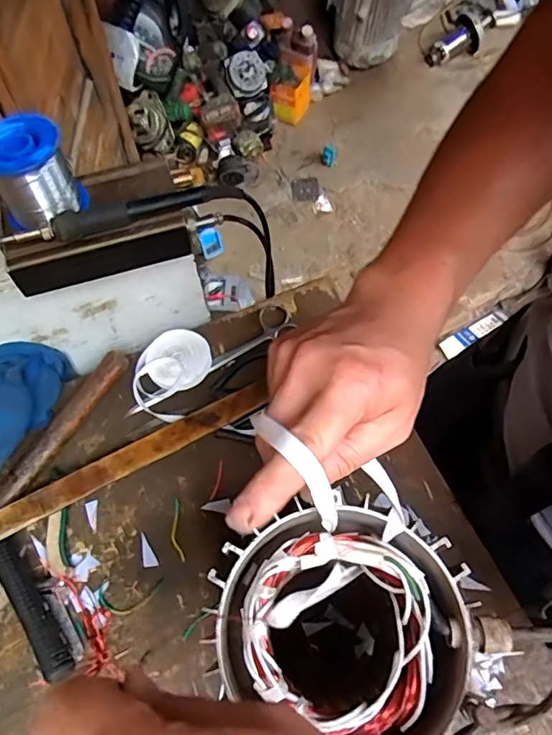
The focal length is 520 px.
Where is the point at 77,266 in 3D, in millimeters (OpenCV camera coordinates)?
(-164, -82, 425)

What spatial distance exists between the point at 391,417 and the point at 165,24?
134.5 cm

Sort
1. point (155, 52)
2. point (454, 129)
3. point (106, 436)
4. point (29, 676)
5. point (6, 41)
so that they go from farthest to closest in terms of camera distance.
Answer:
point (155, 52) > point (6, 41) > point (106, 436) > point (29, 676) > point (454, 129)

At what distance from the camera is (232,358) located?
1.731 ft

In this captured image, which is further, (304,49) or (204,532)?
(304,49)

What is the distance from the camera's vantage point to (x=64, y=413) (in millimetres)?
486

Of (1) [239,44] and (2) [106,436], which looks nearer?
(2) [106,436]

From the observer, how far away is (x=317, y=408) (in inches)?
9.32

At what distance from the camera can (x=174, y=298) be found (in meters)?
0.532

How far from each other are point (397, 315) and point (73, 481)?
0.311 metres

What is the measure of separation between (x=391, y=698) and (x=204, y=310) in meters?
0.403

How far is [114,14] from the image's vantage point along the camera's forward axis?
1.274 m

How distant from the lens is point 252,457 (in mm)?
488

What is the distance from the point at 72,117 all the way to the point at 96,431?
68.2 cm

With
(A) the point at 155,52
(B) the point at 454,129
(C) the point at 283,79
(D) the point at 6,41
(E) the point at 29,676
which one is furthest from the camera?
(C) the point at 283,79

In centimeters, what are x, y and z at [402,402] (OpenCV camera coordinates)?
(6.3, 1.8, 26.4)

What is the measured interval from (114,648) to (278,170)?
4.583ft

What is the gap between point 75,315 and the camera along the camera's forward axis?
49.4cm

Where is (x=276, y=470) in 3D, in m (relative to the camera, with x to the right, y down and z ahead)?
(-0.001, 0.045, 0.222)

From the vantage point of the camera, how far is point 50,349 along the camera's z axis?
504 mm

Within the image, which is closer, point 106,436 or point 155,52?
point 106,436

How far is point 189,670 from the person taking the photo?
40.3 cm

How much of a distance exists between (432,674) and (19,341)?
1.428 ft
